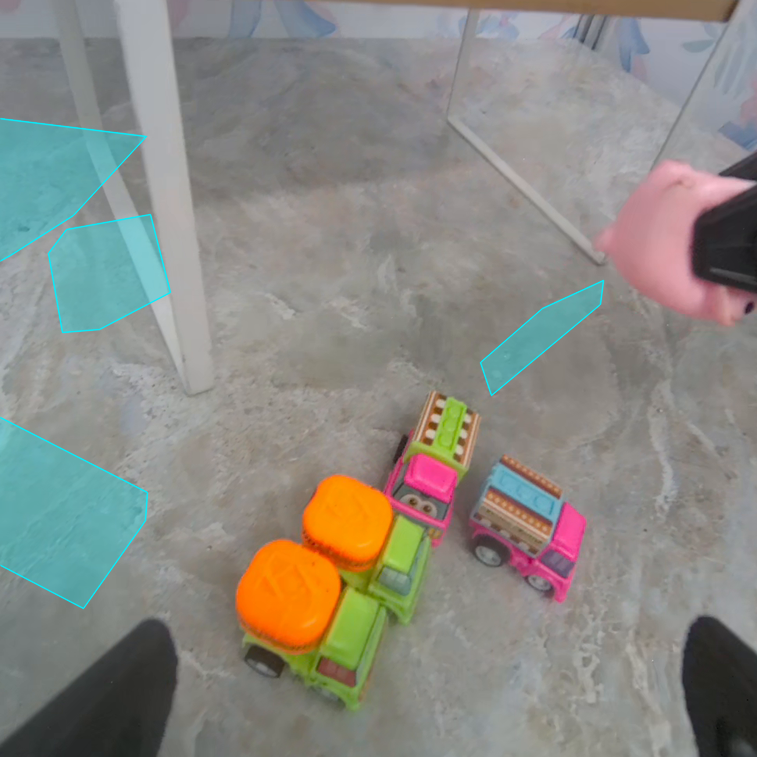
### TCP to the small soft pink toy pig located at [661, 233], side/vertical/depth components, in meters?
right by 0.057 m, up by 0.053 m and forward by 0.062 m

